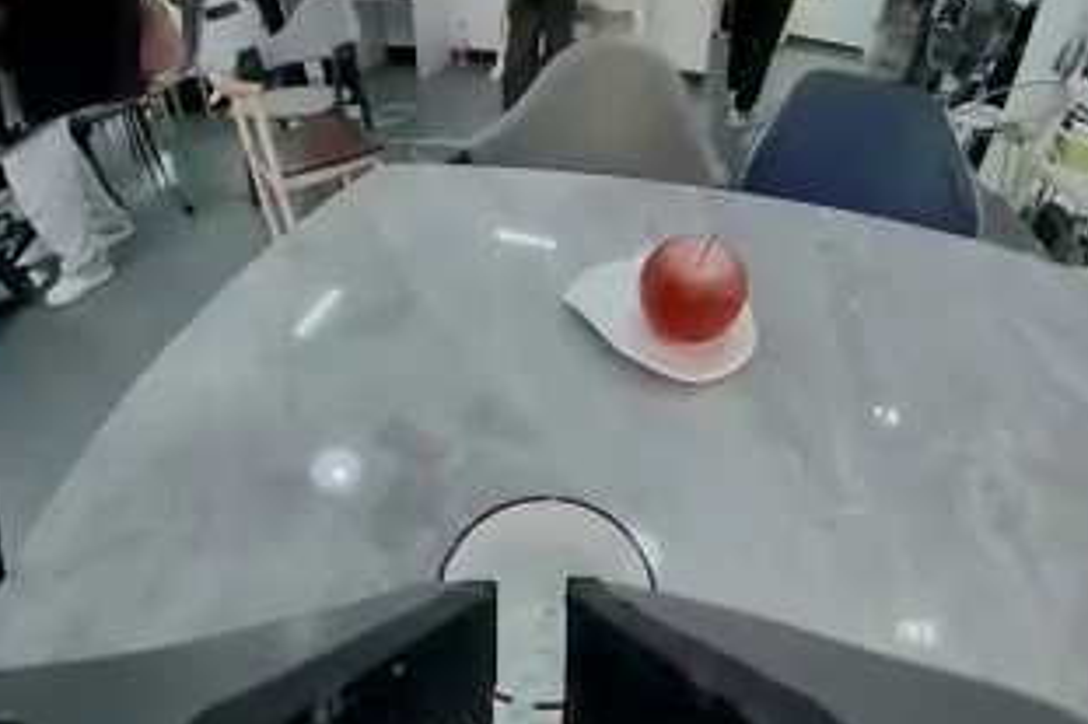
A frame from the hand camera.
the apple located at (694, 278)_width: 75mm
